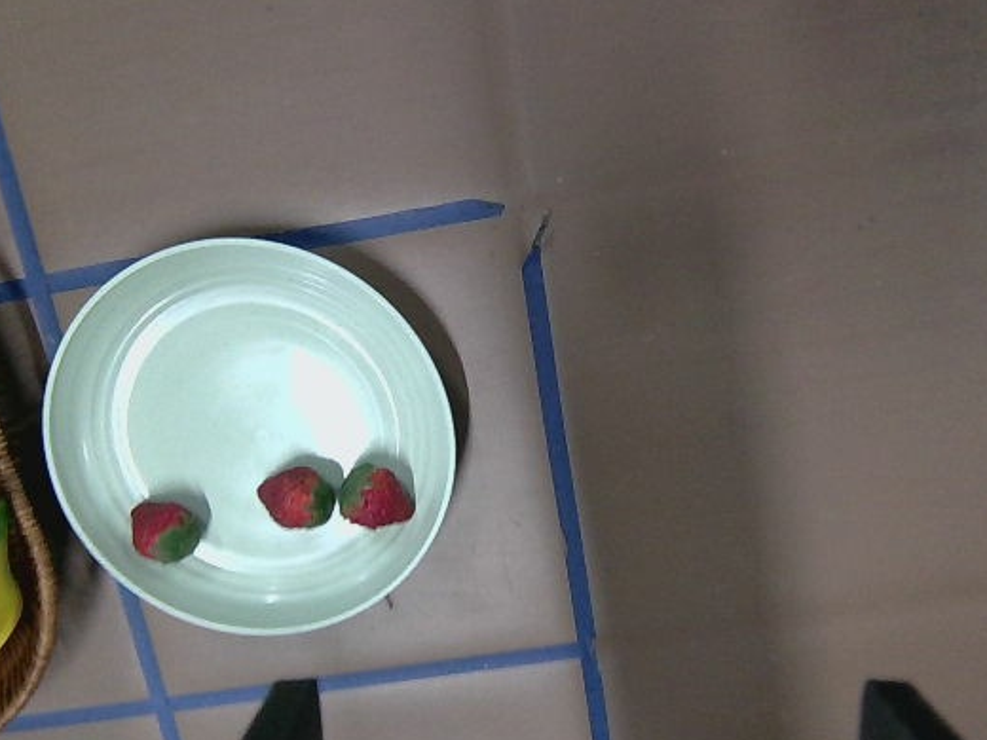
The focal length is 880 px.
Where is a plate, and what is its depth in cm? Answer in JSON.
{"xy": [230, 361], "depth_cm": 43.1}
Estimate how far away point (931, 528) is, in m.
0.448
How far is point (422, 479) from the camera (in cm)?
43.4
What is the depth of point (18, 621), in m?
0.451
